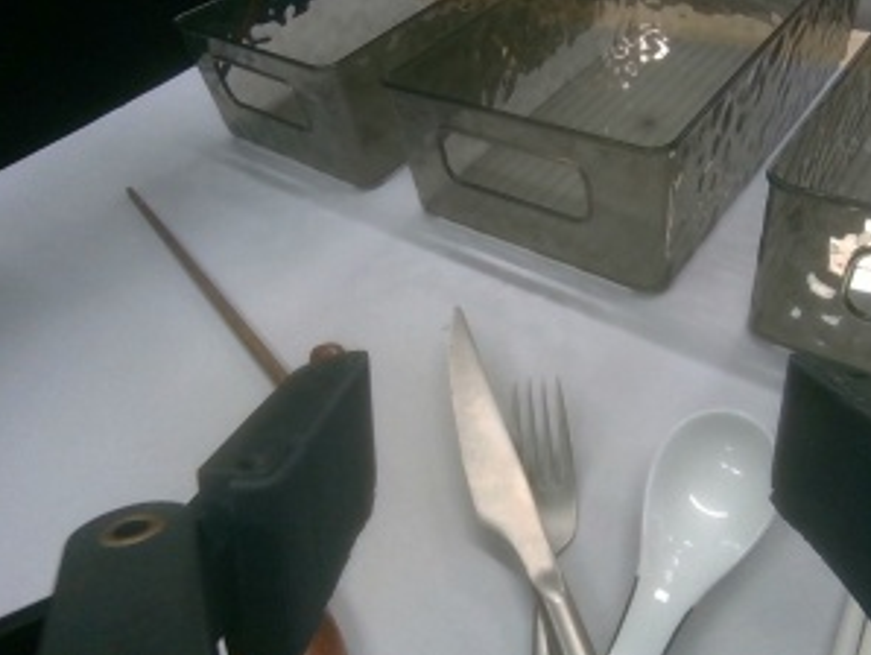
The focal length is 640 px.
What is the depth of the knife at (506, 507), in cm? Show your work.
True size ≈ 2.0 cm
Edges: (479, 518), (534, 497)
Size in pixels = √((534 - 479)² + (518 - 497)²) = 59 px
Depth = focal length × true size / size in pixels = 640 × 2.0 / 59 = 21.7 cm
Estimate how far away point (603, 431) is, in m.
0.247
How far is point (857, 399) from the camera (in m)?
0.082
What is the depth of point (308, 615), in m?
0.073
